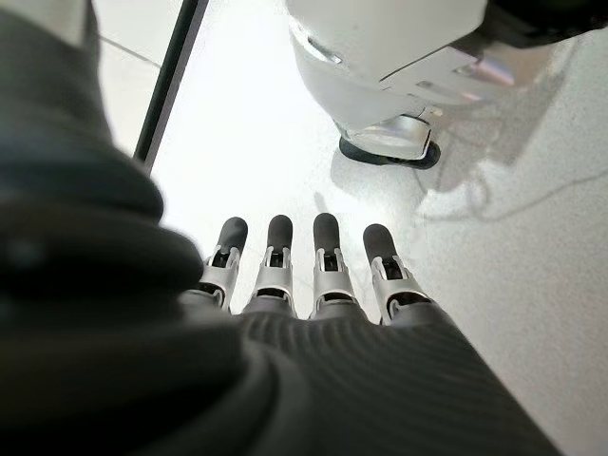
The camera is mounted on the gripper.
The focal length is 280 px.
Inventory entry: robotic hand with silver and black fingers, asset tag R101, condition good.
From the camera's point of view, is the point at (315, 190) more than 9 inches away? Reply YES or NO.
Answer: YES.
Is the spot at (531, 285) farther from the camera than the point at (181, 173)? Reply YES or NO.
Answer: NO.
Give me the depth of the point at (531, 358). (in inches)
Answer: 17.5 inches, roughly.
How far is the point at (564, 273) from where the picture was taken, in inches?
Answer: Estimated at 17.1 inches.
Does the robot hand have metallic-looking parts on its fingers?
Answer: Yes, the fingers have silvery metallic-looking parts.
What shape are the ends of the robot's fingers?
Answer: Rounded
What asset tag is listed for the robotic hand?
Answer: The robotic hand's asset tag is listed as R101.
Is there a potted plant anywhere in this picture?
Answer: No, there isn't one.
